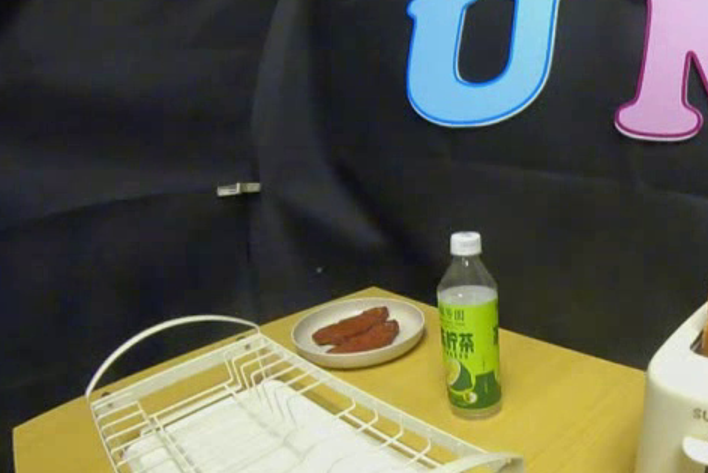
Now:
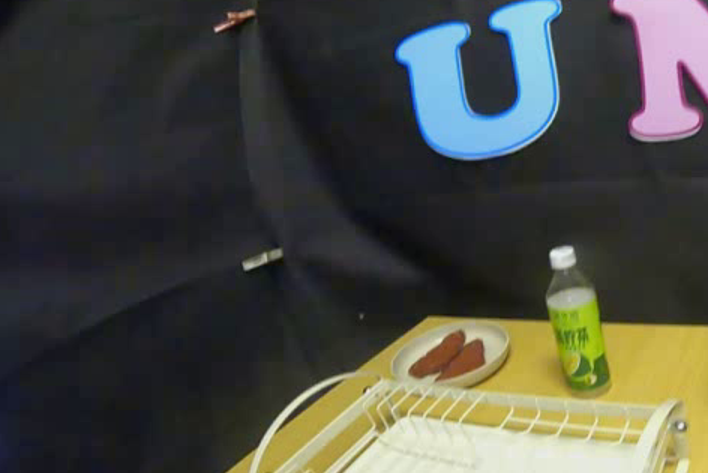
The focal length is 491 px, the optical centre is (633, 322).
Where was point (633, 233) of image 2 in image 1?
[594, 243]
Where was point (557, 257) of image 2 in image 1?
[459, 242]
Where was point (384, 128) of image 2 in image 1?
[378, 80]
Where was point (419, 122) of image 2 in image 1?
[407, 78]
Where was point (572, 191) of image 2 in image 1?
[542, 182]
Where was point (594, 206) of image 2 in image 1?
[559, 203]
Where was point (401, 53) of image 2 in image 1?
[413, 6]
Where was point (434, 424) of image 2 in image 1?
[294, 398]
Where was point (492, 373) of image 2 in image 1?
[387, 360]
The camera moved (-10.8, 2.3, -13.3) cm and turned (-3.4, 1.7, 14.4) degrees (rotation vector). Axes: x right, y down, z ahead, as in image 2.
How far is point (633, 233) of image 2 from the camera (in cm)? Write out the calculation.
In image 1: (594, 243)
Lens distortion: too large to triangulate
Estimated depth ≈ 78.8 cm
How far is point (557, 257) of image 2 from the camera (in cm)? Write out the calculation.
In image 1: (459, 242)
Lens distortion: too large to triangulate
Estimated depth ≈ 54.6 cm
